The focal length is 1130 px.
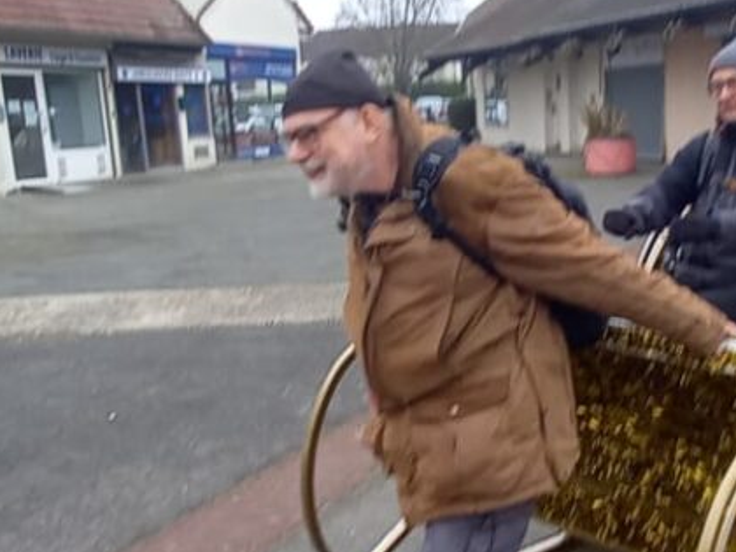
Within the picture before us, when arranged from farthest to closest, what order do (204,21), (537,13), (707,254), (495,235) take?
(204,21) → (537,13) → (707,254) → (495,235)

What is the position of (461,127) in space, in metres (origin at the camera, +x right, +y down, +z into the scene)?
(0.23, -0.35, 2.69)

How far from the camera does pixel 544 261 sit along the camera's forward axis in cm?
226

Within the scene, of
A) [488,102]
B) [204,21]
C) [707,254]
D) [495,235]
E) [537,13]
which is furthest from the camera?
[488,102]

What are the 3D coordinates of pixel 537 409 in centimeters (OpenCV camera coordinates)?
(36, 28, 236)

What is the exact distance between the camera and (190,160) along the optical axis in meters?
28.1

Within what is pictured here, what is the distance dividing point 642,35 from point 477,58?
511 centimetres

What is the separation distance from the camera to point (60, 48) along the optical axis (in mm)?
24194

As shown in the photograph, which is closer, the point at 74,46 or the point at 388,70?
the point at 74,46

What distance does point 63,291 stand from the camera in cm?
1012

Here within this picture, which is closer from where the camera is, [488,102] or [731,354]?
[731,354]

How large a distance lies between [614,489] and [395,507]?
1.53 meters

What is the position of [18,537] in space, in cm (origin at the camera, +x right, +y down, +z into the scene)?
(-131, 100, 443)

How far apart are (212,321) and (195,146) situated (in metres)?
20.6

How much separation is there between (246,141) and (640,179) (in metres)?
14.9

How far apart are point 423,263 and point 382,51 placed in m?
46.0

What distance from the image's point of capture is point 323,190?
7.71ft

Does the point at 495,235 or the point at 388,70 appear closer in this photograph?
the point at 495,235

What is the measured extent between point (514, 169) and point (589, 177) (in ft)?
57.2

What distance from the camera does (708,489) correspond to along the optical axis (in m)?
2.80

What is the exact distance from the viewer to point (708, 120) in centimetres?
1958

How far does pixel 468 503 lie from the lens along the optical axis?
231 cm

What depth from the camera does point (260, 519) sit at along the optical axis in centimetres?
444
